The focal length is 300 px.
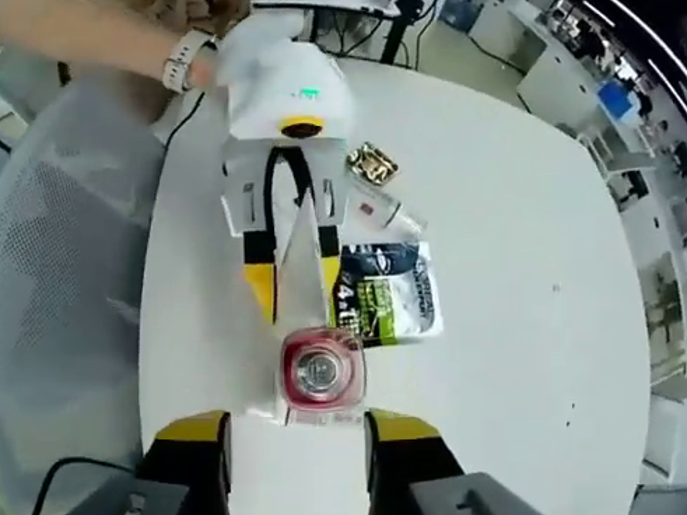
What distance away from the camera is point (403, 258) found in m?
0.341

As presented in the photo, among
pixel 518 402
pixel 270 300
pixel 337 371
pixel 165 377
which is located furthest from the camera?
pixel 518 402

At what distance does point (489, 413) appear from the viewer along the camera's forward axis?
298 mm

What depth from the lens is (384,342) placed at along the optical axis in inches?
11.74

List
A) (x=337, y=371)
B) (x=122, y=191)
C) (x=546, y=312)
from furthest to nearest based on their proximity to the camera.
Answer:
1. (x=546, y=312)
2. (x=122, y=191)
3. (x=337, y=371)

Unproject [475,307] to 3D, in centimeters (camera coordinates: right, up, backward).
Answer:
(16.9, -5.9, -34.6)

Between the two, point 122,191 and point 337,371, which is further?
point 122,191

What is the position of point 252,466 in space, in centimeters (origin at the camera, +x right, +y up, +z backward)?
(-8.1, -20.1, -22.1)

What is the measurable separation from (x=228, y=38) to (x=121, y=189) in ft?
0.898

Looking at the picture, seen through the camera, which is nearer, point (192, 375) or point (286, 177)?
point (192, 375)

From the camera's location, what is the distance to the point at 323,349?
0.126m

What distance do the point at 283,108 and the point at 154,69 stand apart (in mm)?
159

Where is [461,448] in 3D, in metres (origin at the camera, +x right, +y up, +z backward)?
(0.148, -0.216, -0.274)

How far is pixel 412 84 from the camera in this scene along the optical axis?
1.674 feet

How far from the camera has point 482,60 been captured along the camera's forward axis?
7.893 feet

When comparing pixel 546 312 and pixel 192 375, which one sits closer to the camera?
pixel 192 375

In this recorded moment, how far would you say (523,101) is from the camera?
218.5cm

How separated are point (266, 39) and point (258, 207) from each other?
110 millimetres

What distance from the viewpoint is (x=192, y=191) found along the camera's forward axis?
317 mm

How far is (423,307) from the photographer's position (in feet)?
1.064

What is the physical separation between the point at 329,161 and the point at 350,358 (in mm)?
137

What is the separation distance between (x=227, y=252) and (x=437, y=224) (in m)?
0.264

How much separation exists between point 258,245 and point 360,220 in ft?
0.592
